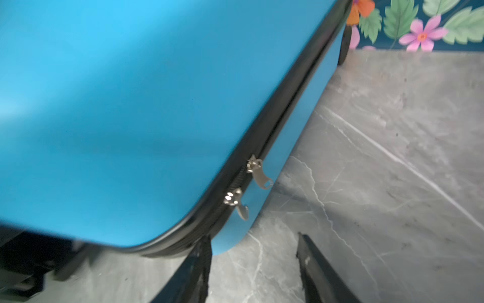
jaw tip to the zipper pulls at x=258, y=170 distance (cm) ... 4.6
